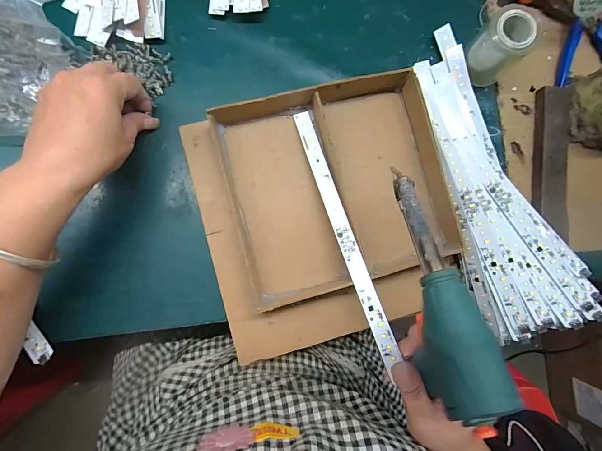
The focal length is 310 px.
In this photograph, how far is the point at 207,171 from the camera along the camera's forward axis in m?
0.324

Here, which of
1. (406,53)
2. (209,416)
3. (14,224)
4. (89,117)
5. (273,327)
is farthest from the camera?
(406,53)

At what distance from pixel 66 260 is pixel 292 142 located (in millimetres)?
260

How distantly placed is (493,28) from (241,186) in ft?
0.994

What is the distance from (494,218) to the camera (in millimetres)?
323

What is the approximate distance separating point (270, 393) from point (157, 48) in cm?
36.9

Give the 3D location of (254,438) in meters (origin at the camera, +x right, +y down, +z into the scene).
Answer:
(-0.034, 0.155, 0.224)

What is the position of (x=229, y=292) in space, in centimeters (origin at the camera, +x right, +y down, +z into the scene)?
(-7.3, 7.0, 31.7)

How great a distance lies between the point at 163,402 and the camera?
34.3cm

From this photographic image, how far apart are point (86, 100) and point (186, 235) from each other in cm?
14.2

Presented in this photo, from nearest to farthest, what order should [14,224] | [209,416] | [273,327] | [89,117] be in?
[14,224], [89,117], [209,416], [273,327]

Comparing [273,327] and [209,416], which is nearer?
[209,416]

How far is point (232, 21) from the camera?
33.9 cm

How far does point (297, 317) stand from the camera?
322 mm

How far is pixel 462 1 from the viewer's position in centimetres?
37.8

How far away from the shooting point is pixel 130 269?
315 mm

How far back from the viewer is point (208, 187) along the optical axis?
322mm

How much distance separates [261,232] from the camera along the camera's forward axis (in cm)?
32.7

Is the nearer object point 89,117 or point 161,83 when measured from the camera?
point 89,117

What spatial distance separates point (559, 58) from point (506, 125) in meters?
0.104

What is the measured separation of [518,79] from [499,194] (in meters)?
0.155

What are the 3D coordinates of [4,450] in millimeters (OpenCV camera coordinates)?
(-768, 583, 798)

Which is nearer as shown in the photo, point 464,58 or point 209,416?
point 209,416
